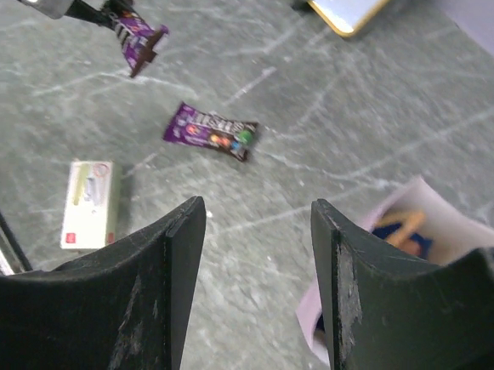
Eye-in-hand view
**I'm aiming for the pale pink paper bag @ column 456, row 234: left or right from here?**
Right

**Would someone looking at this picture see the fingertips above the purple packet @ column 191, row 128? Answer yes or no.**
No

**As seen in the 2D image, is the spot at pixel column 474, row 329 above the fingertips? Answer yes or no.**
No

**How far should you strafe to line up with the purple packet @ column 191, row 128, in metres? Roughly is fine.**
Left by 0.11m

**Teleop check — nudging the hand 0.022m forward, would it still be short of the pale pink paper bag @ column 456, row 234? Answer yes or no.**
Yes

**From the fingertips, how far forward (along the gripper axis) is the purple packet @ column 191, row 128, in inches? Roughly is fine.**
10in

